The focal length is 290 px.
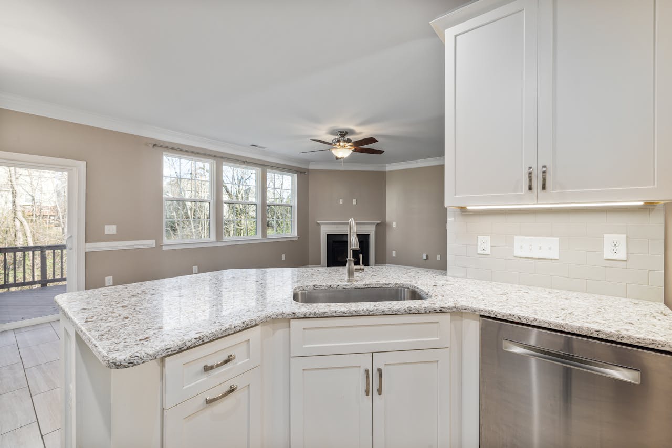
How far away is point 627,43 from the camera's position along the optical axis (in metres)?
1.18

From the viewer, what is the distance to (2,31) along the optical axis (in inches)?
78.7

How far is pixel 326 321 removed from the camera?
1230 millimetres

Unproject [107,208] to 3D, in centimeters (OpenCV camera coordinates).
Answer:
(-296, -21, 372)

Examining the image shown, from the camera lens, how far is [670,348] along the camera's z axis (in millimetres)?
885

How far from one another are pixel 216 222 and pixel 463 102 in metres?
4.42

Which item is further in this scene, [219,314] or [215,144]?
[215,144]

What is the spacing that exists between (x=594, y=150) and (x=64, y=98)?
15.2 ft

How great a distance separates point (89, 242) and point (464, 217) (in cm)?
423

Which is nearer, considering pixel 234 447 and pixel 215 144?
pixel 234 447

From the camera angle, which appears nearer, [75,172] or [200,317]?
[200,317]

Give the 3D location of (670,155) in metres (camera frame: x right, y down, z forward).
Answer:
(1.29, -0.26, 1.11)

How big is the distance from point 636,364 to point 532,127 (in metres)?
1.01

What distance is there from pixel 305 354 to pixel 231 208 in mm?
4518

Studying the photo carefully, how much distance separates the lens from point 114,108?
344 centimetres

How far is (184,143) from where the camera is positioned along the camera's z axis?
4.53 metres

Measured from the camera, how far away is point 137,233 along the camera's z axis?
4.00 m

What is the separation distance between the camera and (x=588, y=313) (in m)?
1.14

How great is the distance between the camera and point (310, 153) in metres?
5.69

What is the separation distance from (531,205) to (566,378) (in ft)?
2.47

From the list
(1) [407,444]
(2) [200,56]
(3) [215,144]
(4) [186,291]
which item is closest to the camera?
(1) [407,444]

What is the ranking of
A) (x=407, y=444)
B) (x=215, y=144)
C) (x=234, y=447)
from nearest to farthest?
(x=234, y=447) < (x=407, y=444) < (x=215, y=144)

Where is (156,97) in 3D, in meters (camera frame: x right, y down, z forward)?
(-1.95, -1.37, 3.12)
